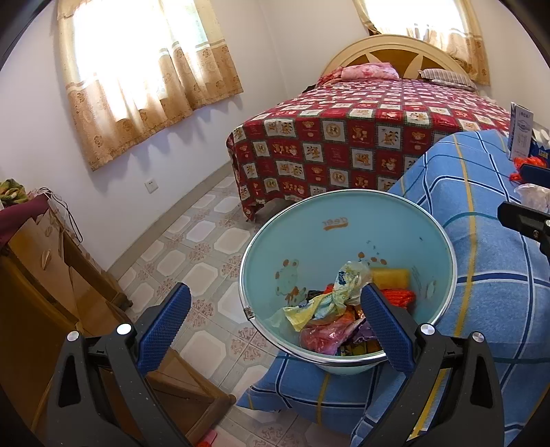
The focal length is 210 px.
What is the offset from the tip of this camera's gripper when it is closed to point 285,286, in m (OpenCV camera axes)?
(0.015, 0.056, 0.179)

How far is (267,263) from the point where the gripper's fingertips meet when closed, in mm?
138

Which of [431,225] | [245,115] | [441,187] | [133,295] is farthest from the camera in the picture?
[245,115]

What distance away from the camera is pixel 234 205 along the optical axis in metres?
1.510

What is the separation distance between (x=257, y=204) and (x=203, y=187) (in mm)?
852

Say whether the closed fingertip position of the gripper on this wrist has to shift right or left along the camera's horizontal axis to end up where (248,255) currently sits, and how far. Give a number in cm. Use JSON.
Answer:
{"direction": "left", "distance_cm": 2.9}

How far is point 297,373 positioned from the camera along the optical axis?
30.1 cm

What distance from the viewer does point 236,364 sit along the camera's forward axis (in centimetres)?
67.6

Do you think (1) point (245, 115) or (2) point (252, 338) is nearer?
(2) point (252, 338)

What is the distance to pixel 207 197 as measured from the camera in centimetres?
172.3

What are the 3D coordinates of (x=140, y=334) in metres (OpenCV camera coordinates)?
(-0.051, 0.041, 0.060)

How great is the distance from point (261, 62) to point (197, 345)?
2.781 metres

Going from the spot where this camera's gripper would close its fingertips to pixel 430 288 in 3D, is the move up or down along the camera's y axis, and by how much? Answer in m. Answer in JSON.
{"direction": "down", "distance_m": 0.035}

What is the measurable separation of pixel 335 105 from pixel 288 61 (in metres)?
2.223

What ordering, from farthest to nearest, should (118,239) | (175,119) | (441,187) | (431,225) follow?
(175,119), (118,239), (441,187), (431,225)

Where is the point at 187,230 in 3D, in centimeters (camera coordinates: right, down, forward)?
(-62.8, 2.9, 143.3)

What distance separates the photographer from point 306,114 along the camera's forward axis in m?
0.707

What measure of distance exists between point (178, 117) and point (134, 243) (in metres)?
0.992

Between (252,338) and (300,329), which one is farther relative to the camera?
(252,338)

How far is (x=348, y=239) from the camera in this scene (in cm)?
31.7

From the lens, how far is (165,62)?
3.418ft

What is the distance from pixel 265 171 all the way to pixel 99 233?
1184 mm

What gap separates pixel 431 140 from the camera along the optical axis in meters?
0.496

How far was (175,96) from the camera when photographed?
123.1 cm

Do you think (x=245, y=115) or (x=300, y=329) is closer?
(x=300, y=329)

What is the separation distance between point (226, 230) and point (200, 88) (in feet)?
3.751

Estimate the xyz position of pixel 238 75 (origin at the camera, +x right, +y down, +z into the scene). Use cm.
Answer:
(-38.8, -157.7, 179.0)
